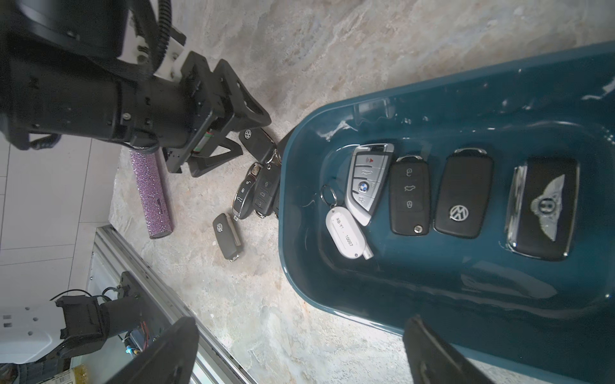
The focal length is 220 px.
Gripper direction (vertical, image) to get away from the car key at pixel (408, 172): down.
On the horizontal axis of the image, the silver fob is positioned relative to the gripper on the right.
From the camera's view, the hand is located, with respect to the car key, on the left.
